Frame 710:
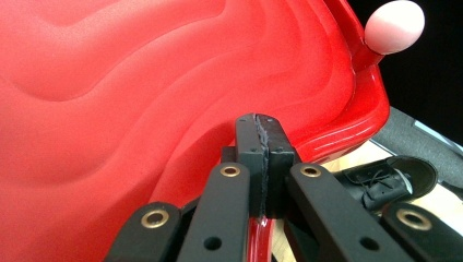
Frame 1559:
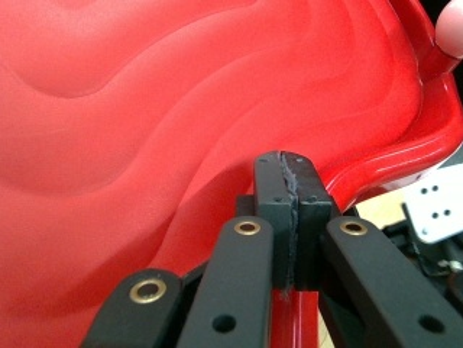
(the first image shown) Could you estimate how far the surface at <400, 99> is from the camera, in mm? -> That's 1248 millimetres.
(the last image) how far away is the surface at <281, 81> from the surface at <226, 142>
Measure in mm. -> Best guess: 41 millimetres.
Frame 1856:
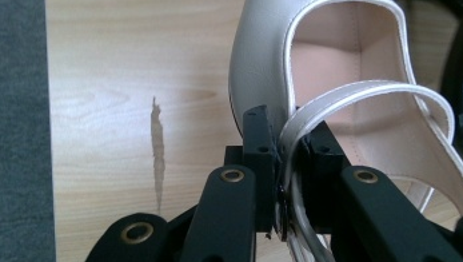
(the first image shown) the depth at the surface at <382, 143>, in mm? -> Estimated at 1355 millimetres.
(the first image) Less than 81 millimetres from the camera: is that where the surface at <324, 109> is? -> no
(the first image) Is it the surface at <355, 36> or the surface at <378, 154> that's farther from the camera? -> The surface at <378, 154> is more distant.
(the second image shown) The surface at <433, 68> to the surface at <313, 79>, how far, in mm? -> I'd say 75 millimetres.
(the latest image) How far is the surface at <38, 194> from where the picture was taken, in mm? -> 775 millimetres.
